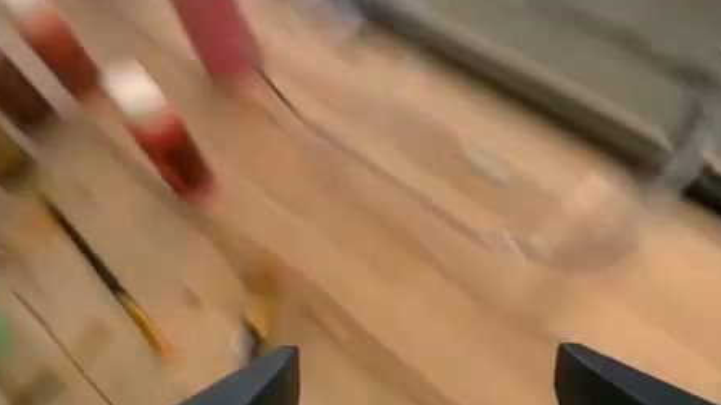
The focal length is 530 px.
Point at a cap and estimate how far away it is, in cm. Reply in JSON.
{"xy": [133, 91], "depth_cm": 31.1}
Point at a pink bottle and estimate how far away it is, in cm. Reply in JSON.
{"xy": [220, 34], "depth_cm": 41.7}
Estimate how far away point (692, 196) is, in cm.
36.1
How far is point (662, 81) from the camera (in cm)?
43.3
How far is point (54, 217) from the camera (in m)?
0.399
